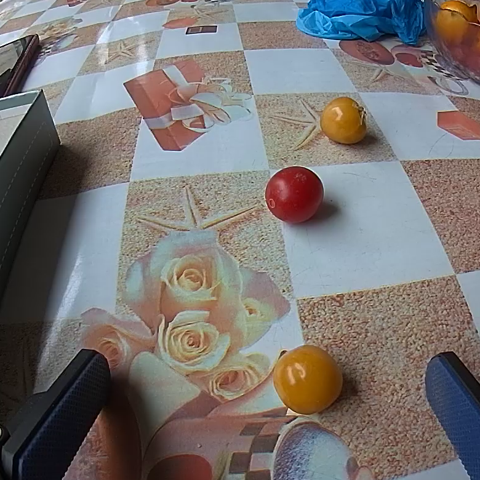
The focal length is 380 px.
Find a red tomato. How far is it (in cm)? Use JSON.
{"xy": [295, 193], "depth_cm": 13.9}
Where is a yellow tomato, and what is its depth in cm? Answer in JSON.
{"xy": [306, 378], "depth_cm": 9.8}
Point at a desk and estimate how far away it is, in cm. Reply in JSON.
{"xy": [386, 225], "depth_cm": 15.1}
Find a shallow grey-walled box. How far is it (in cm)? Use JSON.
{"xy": [16, 168], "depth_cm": 13.9}
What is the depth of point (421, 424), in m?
0.103
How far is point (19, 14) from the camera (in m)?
0.386
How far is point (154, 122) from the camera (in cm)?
19.4
